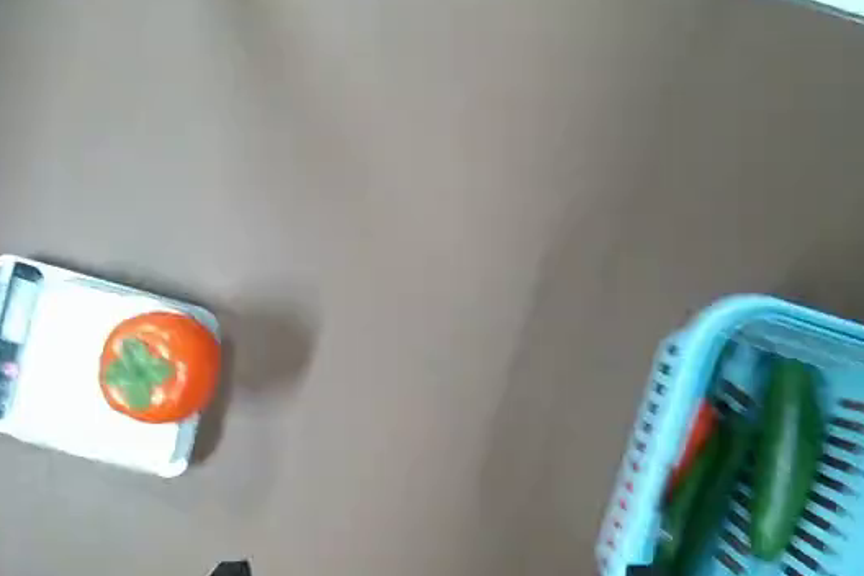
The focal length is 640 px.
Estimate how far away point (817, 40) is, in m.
0.54
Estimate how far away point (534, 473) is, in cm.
56.0
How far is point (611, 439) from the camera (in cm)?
55.8
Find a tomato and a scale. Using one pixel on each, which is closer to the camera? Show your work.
Tomato: at (157, 369), depth ≈ 45.3 cm
Scale: at (49, 382), depth ≈ 52.4 cm
Compare the depths: 45.3 < 52.4
Closer: tomato
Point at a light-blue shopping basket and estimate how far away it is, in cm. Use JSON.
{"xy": [809, 321], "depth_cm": 40.4}
